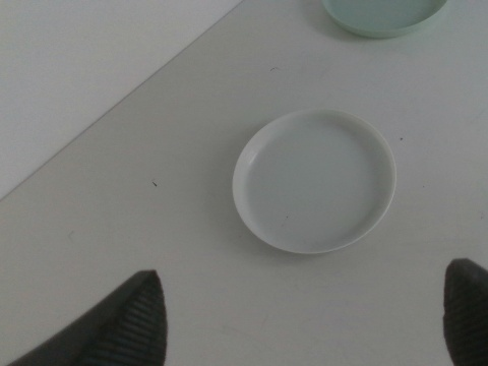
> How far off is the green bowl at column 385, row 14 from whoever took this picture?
67.8 cm
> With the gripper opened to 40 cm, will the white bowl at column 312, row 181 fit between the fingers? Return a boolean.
true
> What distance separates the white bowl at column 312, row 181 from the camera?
55.0 cm
